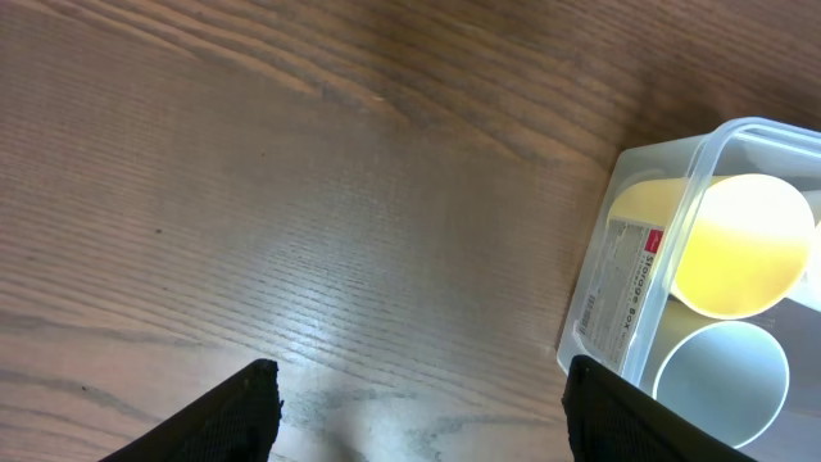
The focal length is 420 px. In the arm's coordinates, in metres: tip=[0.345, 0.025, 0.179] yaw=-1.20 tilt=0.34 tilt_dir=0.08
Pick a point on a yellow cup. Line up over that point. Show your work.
Yellow cup: pixel (748, 250)
Going straight down, the gripper lands at: (384, 243)
Error right in the picture ≈ 0.197 m
Error up in the picture ≈ 0.008 m
Picture right, in the arm's axes = (cos(yaw), sin(yaw)) = (cos(-1.20), sin(-1.20)) = (0.362, -0.932)
Picture up, in the arm's axes = (-sin(yaw), cos(yaw)) = (0.932, 0.362)
Move = error right * picture right + error up * picture up = 0.197 * (0.362, -0.932) + 0.008 * (0.932, 0.362) = (0.079, -0.181) m
Target = tip + move = (0.345, 0.025) + (0.079, -0.181) = (0.424, -0.156) m
Distance to move = sqrt(0.079^2 + (-0.181)^2) = 0.197 m
Lined up already (within 0.02 m)? 0.197 >= 0.02, so no
